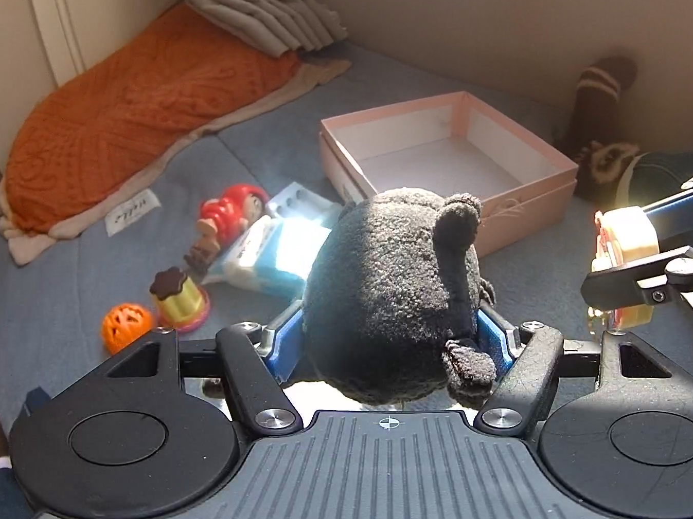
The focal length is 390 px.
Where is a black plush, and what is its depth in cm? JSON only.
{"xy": [396, 288], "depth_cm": 10.6}
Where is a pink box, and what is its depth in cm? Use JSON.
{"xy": [444, 144], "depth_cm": 48.5}
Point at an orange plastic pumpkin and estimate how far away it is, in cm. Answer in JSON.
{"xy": [124, 323], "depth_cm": 28.7}
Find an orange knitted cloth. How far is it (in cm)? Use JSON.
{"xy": [184, 72], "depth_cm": 61.0}
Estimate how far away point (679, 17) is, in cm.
30.9
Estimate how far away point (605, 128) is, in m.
0.393
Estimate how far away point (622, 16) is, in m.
0.366
